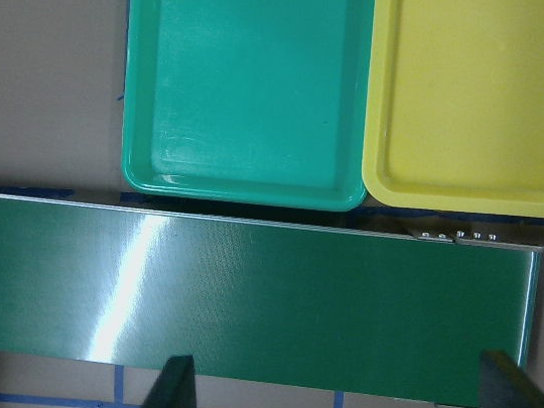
alignment move for the green tray at pixel 249,47?
Left by 64 mm, then up by 172 mm.
How far away along the pointing direction is the green tray at pixel 249,47 from the gripper fingertips?
344 mm.
